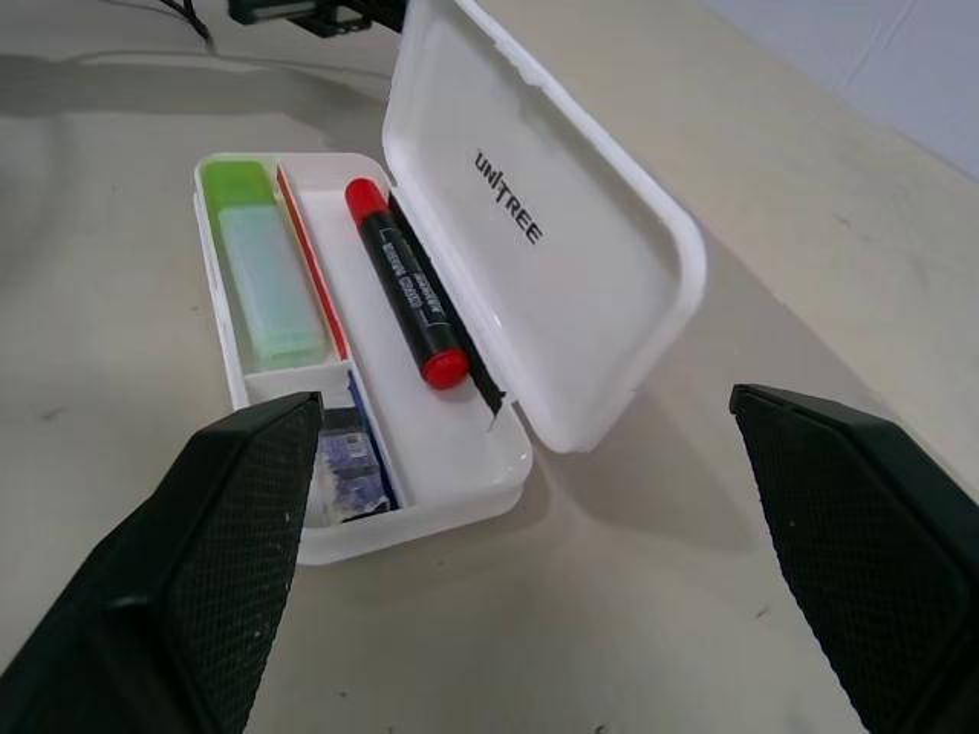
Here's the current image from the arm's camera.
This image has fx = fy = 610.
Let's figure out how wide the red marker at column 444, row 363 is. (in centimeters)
1.6 centimeters.
